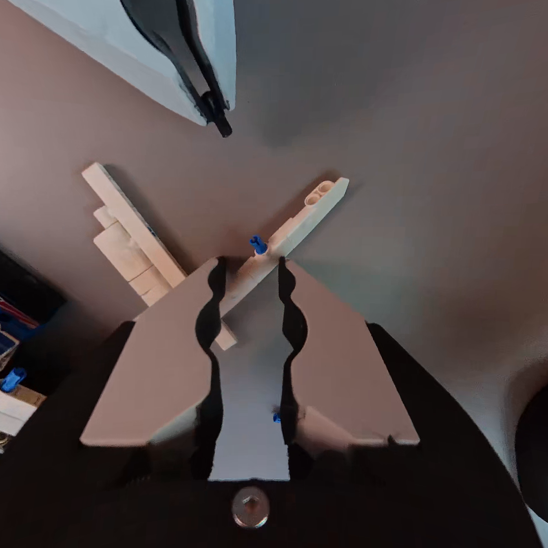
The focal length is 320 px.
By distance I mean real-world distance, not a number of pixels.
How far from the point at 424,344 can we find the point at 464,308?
0.096 ft

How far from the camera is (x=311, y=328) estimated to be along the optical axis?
0.093 meters

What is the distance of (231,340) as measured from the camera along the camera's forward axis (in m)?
0.157

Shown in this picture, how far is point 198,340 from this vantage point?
0.086m

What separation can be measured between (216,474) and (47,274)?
0.145 meters

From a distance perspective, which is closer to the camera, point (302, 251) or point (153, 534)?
point (153, 534)

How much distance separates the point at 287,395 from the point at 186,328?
3.5 centimetres

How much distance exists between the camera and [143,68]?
0.092m

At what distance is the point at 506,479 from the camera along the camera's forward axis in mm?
59

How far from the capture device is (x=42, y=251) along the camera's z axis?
139mm

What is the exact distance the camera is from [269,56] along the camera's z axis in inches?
5.49

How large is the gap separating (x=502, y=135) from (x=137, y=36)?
0.544 feet

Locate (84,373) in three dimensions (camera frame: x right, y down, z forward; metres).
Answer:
(-0.047, 0.025, 0.073)

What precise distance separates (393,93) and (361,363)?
0.422ft

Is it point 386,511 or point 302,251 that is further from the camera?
point 302,251

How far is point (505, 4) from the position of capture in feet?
0.498

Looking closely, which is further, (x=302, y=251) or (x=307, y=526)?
(x=302, y=251)

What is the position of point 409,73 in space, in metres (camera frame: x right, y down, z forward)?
(0.059, -0.088, 0.151)

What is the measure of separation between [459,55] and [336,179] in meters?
0.074

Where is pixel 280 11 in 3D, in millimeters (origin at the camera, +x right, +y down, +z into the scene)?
(2, -107, 137)

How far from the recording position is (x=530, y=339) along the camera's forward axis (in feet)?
0.641
